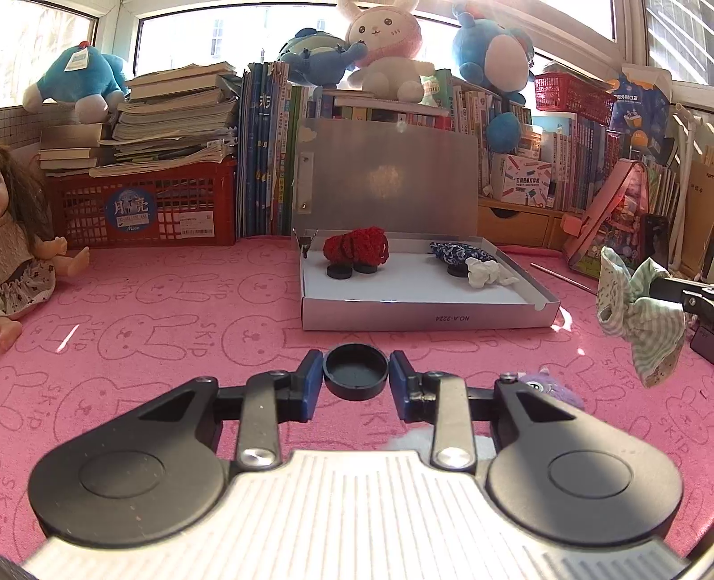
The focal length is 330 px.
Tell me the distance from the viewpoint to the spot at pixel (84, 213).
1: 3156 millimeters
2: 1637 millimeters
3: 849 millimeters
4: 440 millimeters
4
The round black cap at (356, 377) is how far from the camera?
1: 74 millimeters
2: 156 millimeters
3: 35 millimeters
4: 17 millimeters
2
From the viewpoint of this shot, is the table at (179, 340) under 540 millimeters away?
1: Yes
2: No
1
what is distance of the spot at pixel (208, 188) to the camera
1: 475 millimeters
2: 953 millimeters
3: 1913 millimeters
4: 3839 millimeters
1
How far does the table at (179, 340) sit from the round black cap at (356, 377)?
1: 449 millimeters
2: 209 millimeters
2
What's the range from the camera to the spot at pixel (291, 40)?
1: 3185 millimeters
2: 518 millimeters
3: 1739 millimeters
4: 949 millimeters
2
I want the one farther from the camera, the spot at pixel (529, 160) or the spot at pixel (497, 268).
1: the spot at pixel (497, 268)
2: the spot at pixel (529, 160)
2
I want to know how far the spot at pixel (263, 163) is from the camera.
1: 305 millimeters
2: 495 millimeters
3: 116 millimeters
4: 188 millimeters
2
